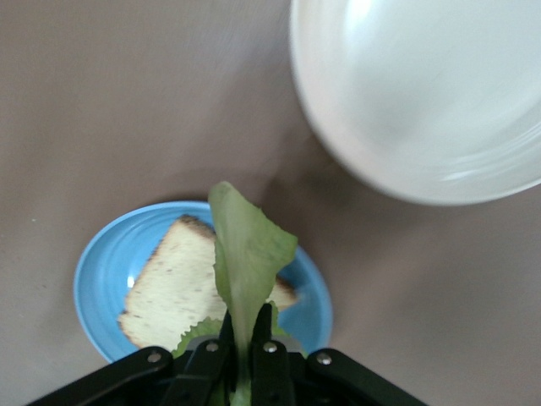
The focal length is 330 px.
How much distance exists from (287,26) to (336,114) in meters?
0.06

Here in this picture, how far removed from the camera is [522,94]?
7.69 inches

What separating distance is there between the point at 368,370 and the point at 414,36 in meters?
0.18

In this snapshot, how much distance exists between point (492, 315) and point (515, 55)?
7.80 inches

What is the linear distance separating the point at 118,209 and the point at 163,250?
0.05 metres

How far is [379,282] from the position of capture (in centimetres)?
26.0

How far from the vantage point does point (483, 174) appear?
20.8 centimetres

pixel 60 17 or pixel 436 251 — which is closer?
pixel 60 17

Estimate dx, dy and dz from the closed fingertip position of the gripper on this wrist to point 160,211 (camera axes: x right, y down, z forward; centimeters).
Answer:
(-6.8, -5.5, 6.6)

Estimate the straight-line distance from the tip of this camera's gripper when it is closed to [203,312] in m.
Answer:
0.10

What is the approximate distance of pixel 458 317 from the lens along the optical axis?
269mm

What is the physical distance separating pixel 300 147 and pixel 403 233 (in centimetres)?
10.1

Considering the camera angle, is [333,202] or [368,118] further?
[333,202]

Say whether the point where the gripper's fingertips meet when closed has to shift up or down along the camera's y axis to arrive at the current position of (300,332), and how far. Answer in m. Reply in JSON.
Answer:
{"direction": "down", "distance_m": 0.045}

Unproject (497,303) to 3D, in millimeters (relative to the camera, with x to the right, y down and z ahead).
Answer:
(181, 80, 260)

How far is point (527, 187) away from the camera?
200 mm

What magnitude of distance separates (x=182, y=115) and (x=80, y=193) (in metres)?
0.10

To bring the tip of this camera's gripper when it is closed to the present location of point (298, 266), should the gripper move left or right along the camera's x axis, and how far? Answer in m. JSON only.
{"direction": "right", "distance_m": 0.030}

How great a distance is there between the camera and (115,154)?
0.23 m

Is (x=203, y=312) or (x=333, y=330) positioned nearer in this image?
(x=203, y=312)

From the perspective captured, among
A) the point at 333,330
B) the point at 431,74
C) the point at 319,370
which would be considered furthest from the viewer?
the point at 333,330

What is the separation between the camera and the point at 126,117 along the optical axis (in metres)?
0.22

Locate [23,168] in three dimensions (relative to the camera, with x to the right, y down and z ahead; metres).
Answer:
(-0.188, -0.027, 0.244)

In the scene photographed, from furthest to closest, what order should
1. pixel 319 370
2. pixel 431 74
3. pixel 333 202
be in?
pixel 333 202, pixel 431 74, pixel 319 370

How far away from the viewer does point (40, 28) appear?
20.4 centimetres

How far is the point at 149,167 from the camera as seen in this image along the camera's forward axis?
235 millimetres

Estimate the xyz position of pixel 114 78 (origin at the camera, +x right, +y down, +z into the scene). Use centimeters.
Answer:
(-10.4, -8.3, 21.3)
